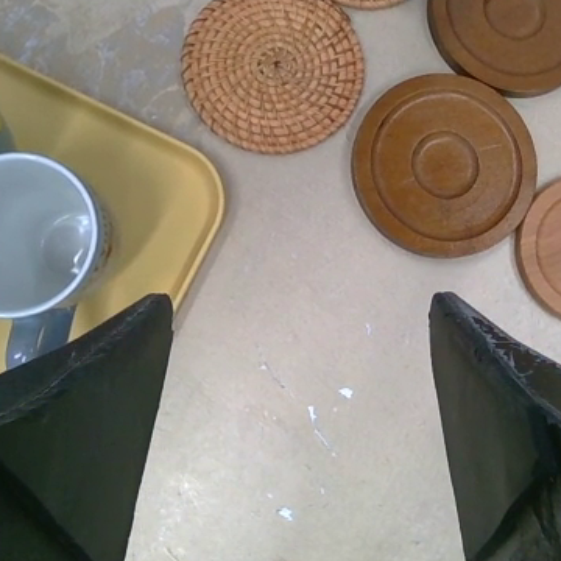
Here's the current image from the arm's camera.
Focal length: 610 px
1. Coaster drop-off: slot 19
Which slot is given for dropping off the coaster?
The coaster should go to slot 19.
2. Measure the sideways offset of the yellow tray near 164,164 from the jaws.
left: 3.4 in
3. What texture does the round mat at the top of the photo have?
It has a woven texture that coils out in rings from the centre.
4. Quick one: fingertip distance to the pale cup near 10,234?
approximately 8.2 in
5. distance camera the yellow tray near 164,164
approximately 13.6 in
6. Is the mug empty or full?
The mug looks empty.
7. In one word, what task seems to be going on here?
Tidying
